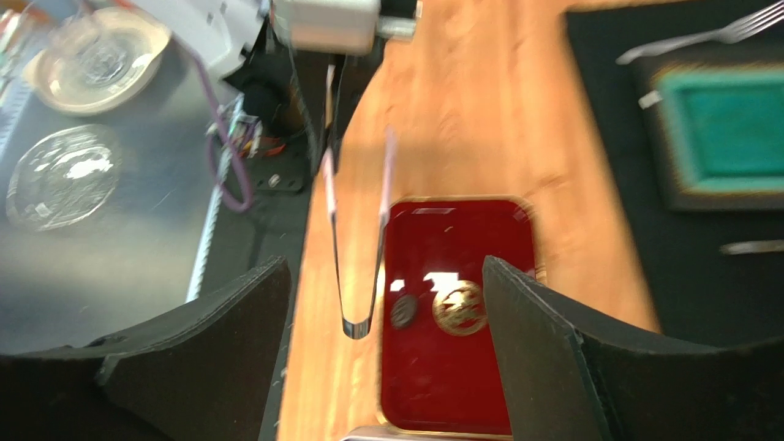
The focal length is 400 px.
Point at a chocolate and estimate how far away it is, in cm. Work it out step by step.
Location: (403, 310)
Endpoints: (391, 324), (417, 298)
Span in the image = sqrt((417 - 391)**2 + (324 - 298)**2) = 37 px
Physical span ~ 3.9 cm
Distance from the camera = focal length * physical span / span in the image = 400 * 3.9 / 37 = 42.2 cm
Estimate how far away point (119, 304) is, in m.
0.46
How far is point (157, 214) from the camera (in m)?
0.50
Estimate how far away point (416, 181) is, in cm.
48.0
